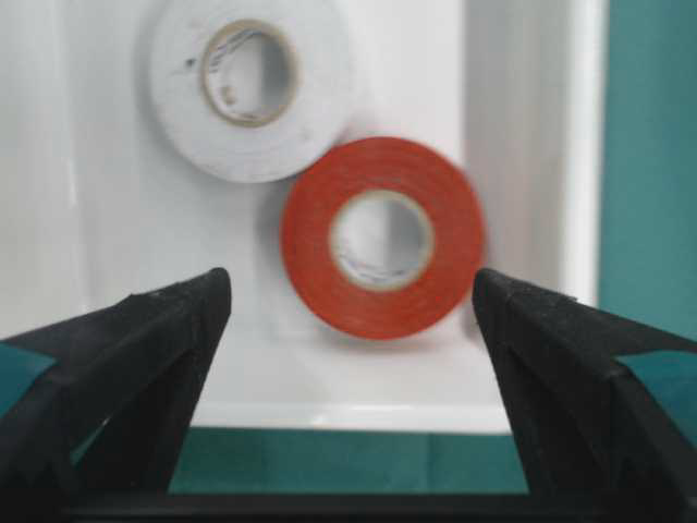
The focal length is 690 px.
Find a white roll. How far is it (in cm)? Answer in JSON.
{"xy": [255, 78], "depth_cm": 26.2}
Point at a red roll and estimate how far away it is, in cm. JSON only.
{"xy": [386, 168], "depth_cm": 24.5}
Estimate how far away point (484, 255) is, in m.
0.262
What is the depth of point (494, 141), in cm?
25.0
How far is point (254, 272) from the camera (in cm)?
28.1
